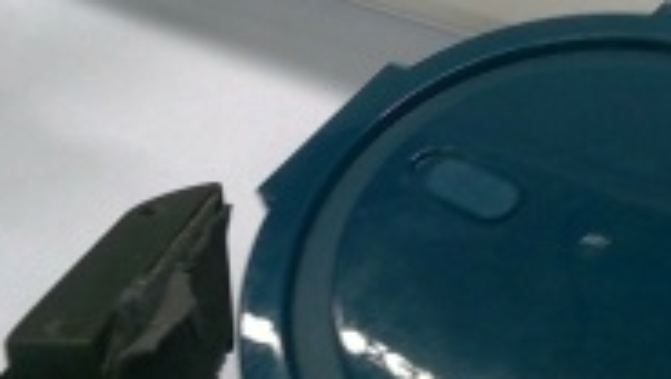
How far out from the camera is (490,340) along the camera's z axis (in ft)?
0.481

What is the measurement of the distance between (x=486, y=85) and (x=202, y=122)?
16.2 cm

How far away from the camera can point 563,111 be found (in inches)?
6.95

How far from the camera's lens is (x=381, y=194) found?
17.7 cm

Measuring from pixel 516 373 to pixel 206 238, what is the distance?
7.2 cm

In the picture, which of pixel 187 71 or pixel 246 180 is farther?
pixel 187 71

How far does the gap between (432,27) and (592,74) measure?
0.145 metres

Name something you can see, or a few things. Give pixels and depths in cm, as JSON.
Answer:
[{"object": "container", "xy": [621, 373], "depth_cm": 13.5}]

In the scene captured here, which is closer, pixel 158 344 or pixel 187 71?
pixel 158 344

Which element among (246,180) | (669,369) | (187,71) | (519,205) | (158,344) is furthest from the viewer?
(187,71)

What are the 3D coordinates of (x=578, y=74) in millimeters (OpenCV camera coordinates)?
(57, -27, 182)

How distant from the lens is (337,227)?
175mm

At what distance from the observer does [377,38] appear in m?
0.328

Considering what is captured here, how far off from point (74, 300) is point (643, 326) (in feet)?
0.340

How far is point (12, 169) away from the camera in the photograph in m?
0.335

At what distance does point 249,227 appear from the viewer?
0.281 metres

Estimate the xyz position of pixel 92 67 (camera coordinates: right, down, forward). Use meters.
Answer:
(-0.106, -0.054, 0.367)

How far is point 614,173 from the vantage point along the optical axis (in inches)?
6.37
